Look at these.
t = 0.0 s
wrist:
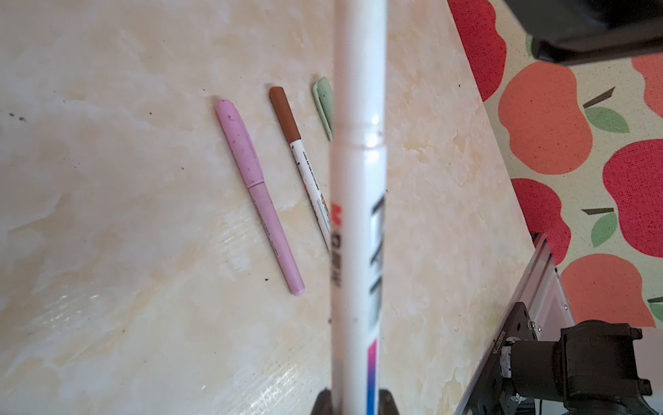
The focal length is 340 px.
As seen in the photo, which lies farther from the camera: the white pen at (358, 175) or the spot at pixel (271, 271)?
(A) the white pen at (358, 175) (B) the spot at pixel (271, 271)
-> (B) the spot at pixel (271, 271)
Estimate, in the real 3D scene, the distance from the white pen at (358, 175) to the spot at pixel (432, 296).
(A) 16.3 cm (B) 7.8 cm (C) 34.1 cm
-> (C) 34.1 cm
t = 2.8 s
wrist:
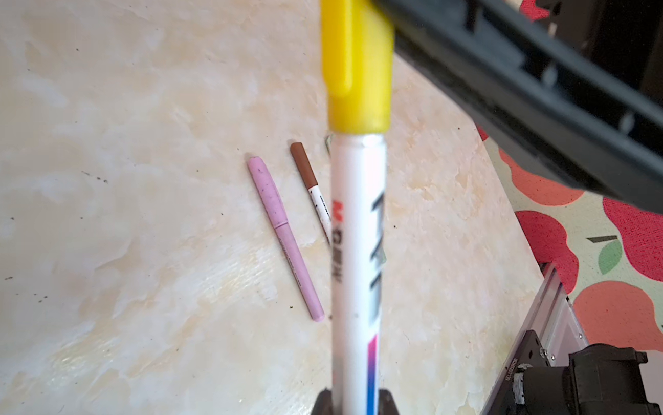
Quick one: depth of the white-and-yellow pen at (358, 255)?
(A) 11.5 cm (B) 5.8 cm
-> (B) 5.8 cm
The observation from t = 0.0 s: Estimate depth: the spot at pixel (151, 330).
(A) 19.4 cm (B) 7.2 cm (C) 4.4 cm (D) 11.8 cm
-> (A) 19.4 cm
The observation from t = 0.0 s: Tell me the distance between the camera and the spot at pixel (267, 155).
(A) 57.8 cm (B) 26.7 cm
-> (B) 26.7 cm
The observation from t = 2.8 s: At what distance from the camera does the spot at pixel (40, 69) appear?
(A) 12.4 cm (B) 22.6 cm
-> (B) 22.6 cm
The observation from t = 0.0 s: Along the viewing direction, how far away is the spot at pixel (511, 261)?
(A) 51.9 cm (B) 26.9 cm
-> (A) 51.9 cm
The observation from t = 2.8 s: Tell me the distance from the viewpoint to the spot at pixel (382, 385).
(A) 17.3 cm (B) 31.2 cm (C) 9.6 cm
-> (B) 31.2 cm
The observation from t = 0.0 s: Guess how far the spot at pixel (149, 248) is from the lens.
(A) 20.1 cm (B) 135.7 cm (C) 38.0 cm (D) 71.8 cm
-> (A) 20.1 cm
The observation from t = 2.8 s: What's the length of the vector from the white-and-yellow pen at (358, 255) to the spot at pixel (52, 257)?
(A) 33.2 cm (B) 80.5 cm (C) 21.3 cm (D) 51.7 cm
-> (C) 21.3 cm
